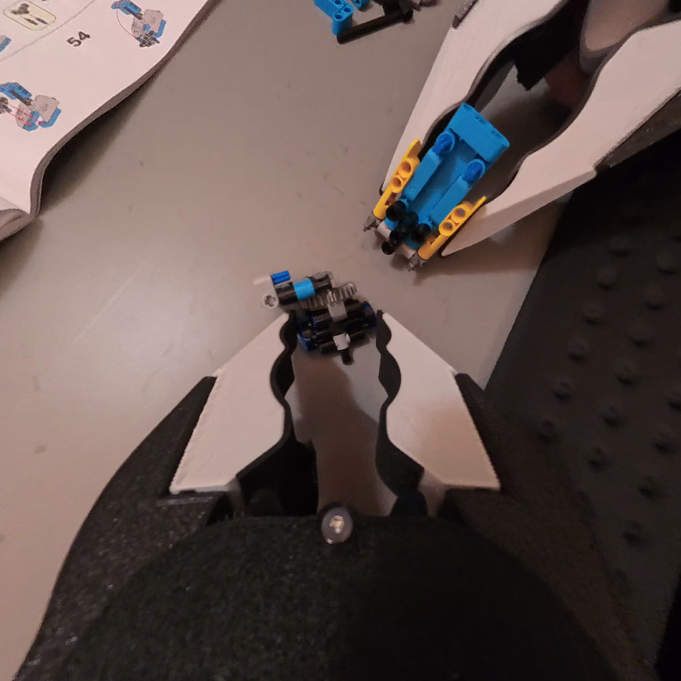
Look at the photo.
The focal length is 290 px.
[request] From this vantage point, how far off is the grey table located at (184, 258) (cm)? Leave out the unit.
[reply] 15.7
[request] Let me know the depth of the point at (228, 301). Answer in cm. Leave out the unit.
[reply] 15.6
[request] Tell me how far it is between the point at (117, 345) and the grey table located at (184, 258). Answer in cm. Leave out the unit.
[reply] 5.7
